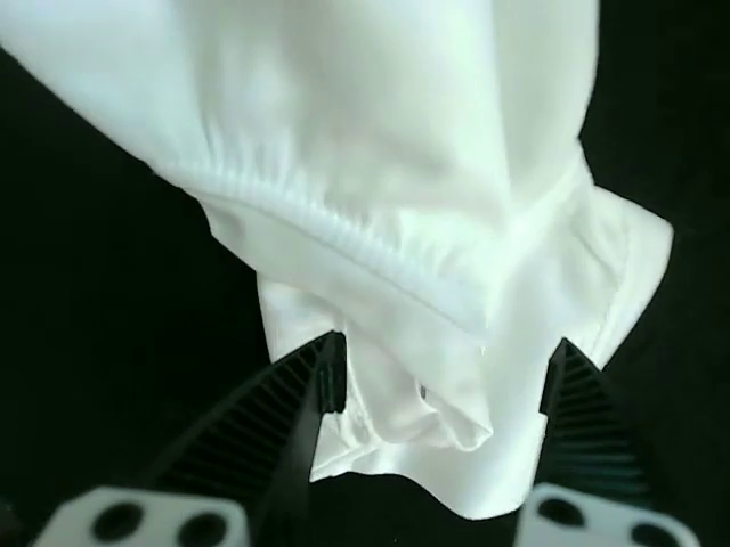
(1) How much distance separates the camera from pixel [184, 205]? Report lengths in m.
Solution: 0.149 m.
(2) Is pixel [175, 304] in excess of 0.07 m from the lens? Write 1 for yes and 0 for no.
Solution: 1
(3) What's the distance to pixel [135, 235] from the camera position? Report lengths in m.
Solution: 0.156 m.
